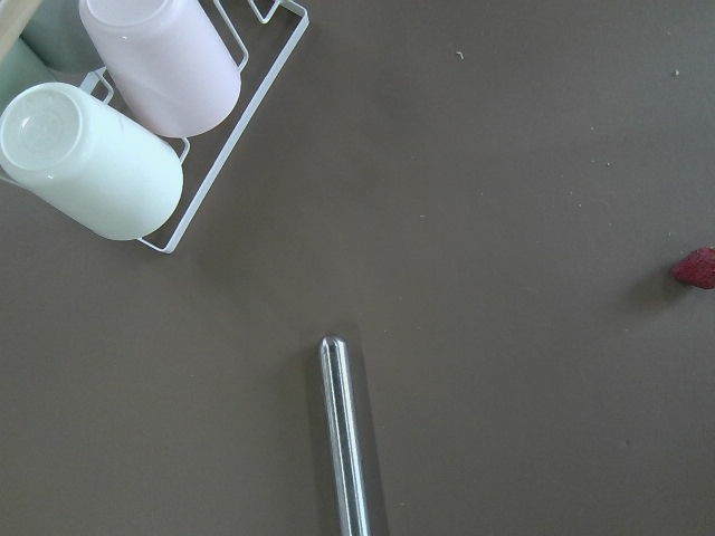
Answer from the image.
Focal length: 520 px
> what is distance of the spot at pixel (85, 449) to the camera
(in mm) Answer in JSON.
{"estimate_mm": 408}
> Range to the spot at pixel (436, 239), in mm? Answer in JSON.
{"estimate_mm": 417}
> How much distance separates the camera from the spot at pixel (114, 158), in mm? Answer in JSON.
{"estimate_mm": 280}
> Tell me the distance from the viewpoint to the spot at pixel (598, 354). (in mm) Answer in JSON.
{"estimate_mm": 405}
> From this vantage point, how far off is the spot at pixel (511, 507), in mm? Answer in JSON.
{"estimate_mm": 396}
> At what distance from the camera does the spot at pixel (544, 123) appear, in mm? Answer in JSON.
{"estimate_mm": 423}
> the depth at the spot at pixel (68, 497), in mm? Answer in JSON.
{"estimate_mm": 405}
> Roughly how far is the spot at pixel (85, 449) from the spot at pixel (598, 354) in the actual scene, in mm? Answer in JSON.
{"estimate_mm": 409}
